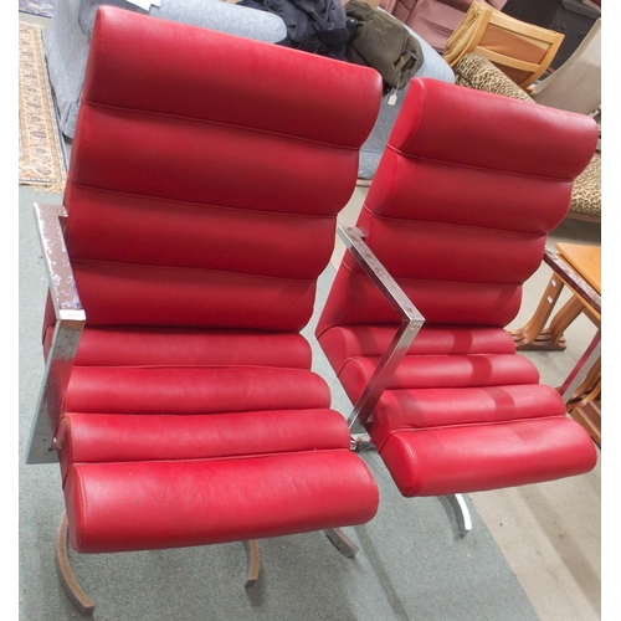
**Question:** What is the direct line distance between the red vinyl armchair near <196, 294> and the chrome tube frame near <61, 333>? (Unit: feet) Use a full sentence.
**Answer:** The segment joining the red vinyl armchair near <196, 294> and the chrome tube frame near <61, 333> has a length of 1.3 ft.

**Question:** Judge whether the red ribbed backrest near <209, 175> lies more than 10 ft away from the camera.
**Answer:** no

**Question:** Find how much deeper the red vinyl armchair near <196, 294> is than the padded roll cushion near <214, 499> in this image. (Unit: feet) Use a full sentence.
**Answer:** The distance from the camera to the red vinyl armchair near <196, 294> minus the distance to the padded roll cushion near <214, 499> comes out to 1.0 ft.

